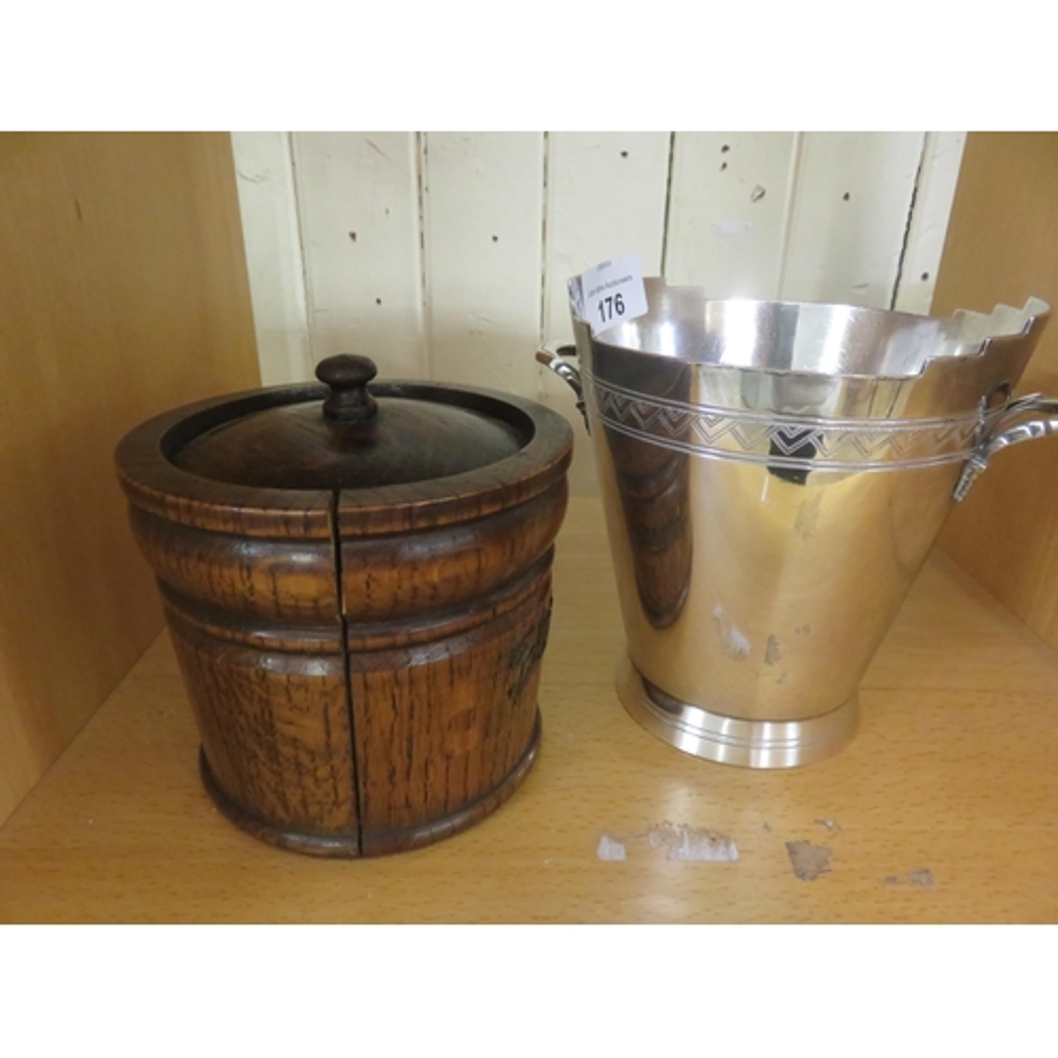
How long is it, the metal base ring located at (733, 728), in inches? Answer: approximately 3.9 in
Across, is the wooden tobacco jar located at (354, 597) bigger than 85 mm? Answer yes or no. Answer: yes
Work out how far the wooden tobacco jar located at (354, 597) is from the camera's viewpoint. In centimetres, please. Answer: approximately 44.4 cm
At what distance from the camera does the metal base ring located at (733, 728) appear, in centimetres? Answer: approximately 55.7 cm
